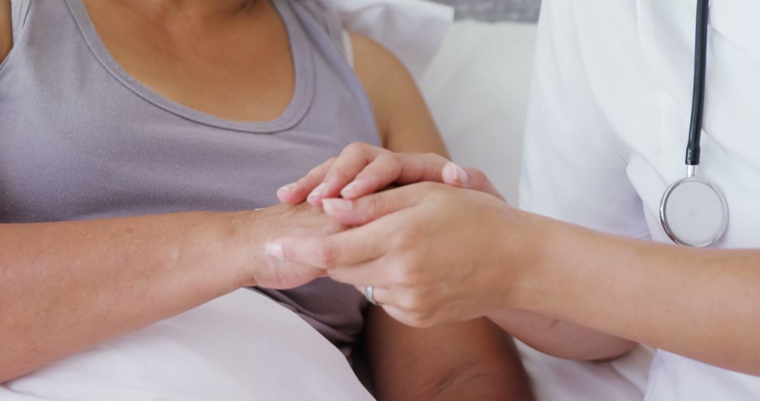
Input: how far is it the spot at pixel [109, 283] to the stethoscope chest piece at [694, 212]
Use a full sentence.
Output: As the crow flies, the spot at pixel [109, 283] to the stethoscope chest piece at [694, 212] is 36.5 centimetres.
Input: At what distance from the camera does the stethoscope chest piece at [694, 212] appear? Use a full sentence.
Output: The stethoscope chest piece at [694, 212] has a depth from the camera of 79.7 centimetres.
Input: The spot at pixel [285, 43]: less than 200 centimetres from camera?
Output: Yes
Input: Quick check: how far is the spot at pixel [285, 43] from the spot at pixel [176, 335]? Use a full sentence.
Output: The segment joining the spot at pixel [285, 43] and the spot at pixel [176, 335] has a length of 32.4 centimetres.
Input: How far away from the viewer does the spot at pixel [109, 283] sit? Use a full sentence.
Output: The camera is separated from the spot at pixel [109, 283] by 79.4 centimetres.
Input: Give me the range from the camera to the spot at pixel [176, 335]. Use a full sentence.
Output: Seen from the camera, the spot at pixel [176, 335] lies at a depth of 80.9 centimetres.
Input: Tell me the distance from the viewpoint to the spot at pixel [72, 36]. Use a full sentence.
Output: The camera sees the spot at pixel [72, 36] at a depth of 91.6 centimetres.
